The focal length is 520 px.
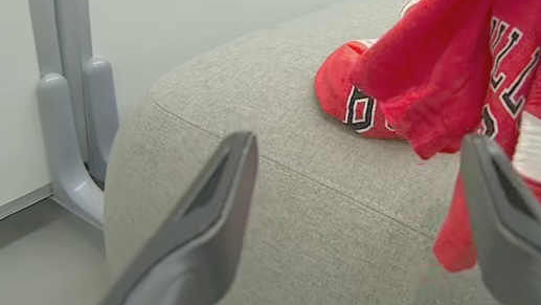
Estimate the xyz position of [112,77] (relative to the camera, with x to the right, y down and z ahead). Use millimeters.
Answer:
(-214, -106, 735)

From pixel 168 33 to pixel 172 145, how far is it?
409mm

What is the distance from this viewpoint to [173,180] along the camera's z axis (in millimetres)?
428

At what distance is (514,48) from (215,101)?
0.30 meters

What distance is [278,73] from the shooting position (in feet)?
1.49

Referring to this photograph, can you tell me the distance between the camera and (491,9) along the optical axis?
16.8 centimetres

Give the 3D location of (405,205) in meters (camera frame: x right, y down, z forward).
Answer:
(0.092, 0.036, 0.342)

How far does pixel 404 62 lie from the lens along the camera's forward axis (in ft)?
0.64

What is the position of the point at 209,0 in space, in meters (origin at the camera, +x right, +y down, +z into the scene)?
(-0.095, -0.246, 0.830)

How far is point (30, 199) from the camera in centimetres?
72.3

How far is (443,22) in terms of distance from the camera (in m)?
0.18

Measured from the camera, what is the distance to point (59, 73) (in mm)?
678

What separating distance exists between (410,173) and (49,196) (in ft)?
1.85

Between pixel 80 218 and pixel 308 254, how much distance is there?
52.0 centimetres

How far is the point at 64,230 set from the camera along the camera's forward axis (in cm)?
76.6

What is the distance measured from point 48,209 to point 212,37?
0.36 m

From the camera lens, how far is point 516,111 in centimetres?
16.8
